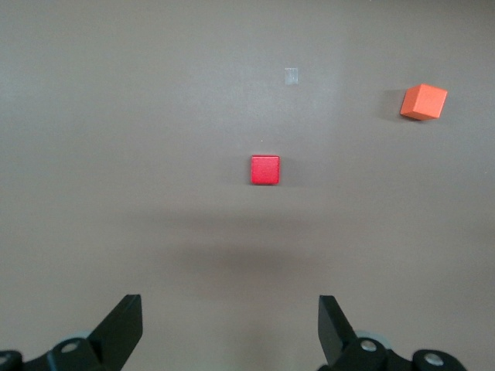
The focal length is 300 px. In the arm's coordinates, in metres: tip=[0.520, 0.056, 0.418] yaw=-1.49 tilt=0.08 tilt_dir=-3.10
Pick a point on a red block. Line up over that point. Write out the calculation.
Red block: at (265, 165)
Spot straight below the gripper: (245, 184)
Offset right in the picture: about 0.037 m
Offset up in the picture: about 0.039 m
Picture right, in the arm's axes = (cos(yaw), sin(yaw)) = (cos(-1.49), sin(-1.49)) = (0.081, -0.997)
Picture up, in the arm's axes = (-sin(yaw), cos(yaw)) = (0.997, 0.081)
Move = offset right * picture right + offset up * picture up = 0.037 * (0.081, -0.997) + 0.039 * (0.997, 0.081) = (0.042, -0.034) m
Goal = tip + move = (0.520, 0.056) + (0.042, -0.034) = (0.562, 0.022) m
Distance to move = sqrt(0.042^2 + (-0.034)^2) = 0.054 m
Lined up before the move (within 0.02 m)? 0.054 >= 0.02, so no
